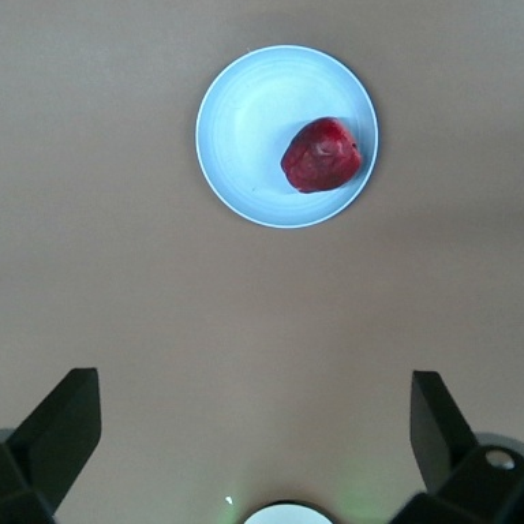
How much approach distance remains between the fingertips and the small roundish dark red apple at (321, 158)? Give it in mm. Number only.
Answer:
379
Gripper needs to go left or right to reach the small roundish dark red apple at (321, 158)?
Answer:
right
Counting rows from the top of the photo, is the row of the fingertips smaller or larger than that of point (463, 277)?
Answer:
larger
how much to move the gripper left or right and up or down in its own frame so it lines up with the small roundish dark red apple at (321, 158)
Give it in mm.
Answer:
43 to the right, 73 up
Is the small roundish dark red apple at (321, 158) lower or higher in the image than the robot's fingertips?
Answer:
higher
